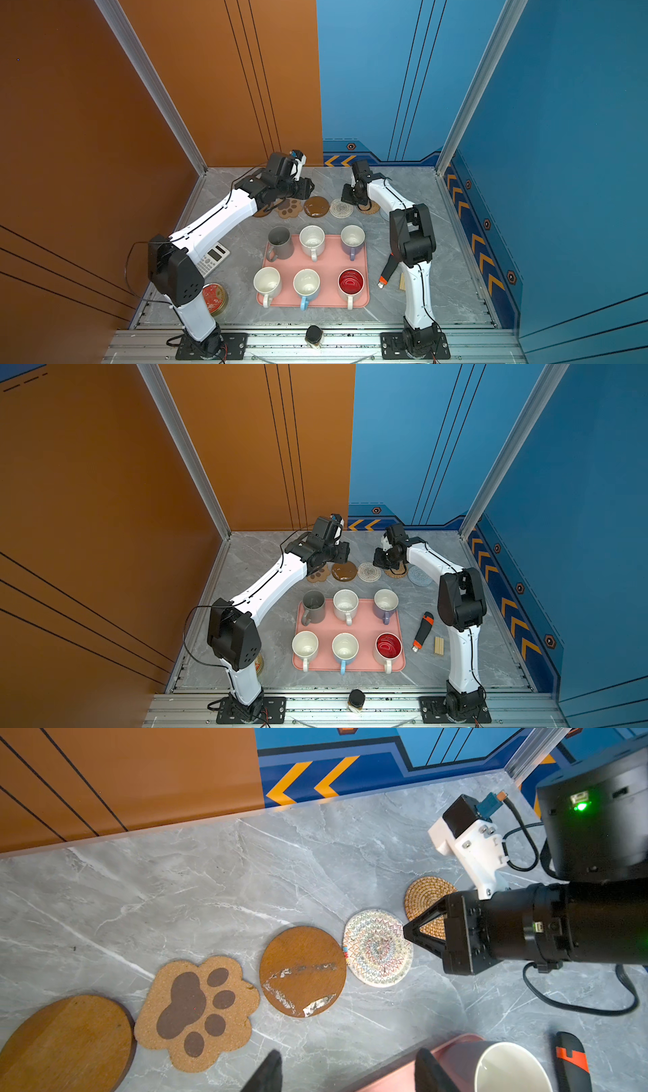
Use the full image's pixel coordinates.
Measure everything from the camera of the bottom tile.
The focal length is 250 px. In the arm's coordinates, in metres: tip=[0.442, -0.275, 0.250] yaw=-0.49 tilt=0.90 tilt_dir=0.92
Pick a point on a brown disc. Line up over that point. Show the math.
Brown disc: at (64, 1058)
Where the gripper would land: (307, 1050)
Error right in the picture ~ -0.238 m
Error up in the picture ~ -0.004 m
Picture right, in the arm's axes = (cos(yaw), sin(yaw)) = (cos(-0.49), sin(-0.49)) = (0.882, -0.471)
Picture up, in the arm's axes = (-sin(yaw), cos(yaw)) = (0.471, 0.882)
Move = error right * picture right + error up * picture up = -0.238 * (0.882, -0.471) + (-0.004) * (0.471, 0.882) = (-0.212, 0.109) m
New position = tip + move = (0.442, -0.275) + (-0.212, 0.109) = (0.230, -0.166) m
Length of the move = sqrt((-0.212)**2 + 0.109**2) = 0.238 m
Lined up before moving (within 0.02 m)? 0.238 >= 0.02, so no
